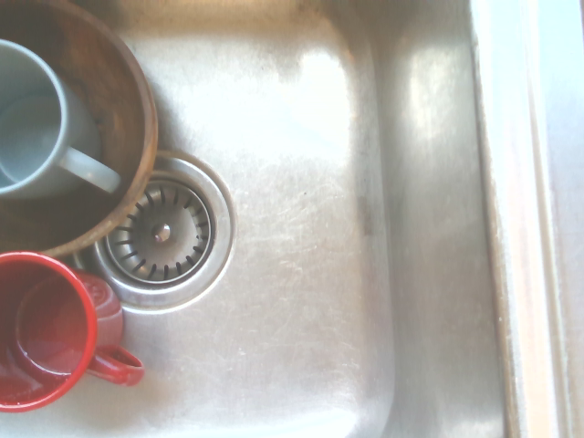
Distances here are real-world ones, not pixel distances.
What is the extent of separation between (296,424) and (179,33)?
11.18 inches

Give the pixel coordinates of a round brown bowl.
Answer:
[139, 96]

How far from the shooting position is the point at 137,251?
1.272 ft

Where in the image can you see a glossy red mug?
[46,334]

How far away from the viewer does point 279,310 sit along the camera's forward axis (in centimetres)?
38.3

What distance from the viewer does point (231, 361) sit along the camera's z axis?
38.1 cm

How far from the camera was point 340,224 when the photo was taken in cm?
38.8

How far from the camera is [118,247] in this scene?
0.385 metres

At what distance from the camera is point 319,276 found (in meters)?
0.385

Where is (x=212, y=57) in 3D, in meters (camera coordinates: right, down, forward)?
(-0.057, -0.111, 0.394)

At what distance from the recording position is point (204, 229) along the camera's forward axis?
387mm

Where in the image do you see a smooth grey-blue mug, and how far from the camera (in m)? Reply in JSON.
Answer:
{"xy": [41, 128], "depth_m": 0.386}

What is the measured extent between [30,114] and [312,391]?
10.73 inches

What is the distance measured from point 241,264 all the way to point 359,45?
0.174 m

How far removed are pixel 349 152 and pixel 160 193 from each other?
0.448 ft

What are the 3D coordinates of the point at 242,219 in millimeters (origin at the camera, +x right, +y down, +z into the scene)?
(-36, 4, 387)

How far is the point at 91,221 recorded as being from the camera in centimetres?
37.6
